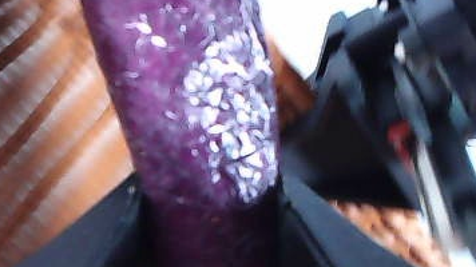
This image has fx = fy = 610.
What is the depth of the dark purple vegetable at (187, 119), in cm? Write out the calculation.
Real span ~ 2.7 cm
Edge pixels: (126, 133), (276, 99)
Apparent span = sqrt((276 - 126)**2 + (133 - 99)**2) = 154 px
Distance = focal length * real span / apparent span = 610 * 2.7 / 154 = 10.7 cm
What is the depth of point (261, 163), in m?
0.10
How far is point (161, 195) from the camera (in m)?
0.10
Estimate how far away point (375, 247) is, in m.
0.09
